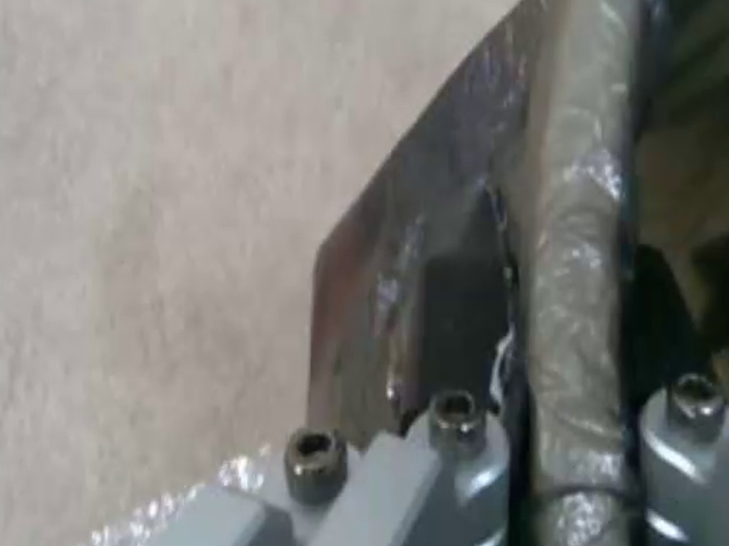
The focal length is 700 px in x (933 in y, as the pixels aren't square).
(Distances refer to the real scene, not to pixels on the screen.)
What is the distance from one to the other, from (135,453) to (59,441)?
1.54 inches

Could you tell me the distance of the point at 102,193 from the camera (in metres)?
0.438

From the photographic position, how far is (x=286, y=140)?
45.9 centimetres

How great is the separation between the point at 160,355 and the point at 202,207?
2.96 inches

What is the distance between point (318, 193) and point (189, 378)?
0.116 meters

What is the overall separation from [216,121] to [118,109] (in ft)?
0.201

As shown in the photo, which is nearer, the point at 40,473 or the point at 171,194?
the point at 40,473

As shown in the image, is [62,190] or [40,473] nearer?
[40,473]

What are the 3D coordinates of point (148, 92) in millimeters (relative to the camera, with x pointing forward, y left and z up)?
(470, 139, 88)

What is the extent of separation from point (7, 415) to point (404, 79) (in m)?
0.282

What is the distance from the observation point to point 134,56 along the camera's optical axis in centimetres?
48.0

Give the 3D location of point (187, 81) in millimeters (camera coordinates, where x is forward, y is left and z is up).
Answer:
(474, 115, 95)

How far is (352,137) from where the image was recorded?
18.26 inches

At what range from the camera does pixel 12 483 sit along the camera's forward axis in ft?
1.215

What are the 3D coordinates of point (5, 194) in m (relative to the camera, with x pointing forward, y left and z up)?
(0.436, 0.211, 0.035)

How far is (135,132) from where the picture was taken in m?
0.456

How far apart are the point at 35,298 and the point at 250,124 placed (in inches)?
5.78

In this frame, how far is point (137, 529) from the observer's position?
36.3 centimetres

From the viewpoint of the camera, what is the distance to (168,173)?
1.459 ft

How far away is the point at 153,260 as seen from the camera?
1.381 ft

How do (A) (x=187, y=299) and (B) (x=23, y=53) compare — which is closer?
(A) (x=187, y=299)
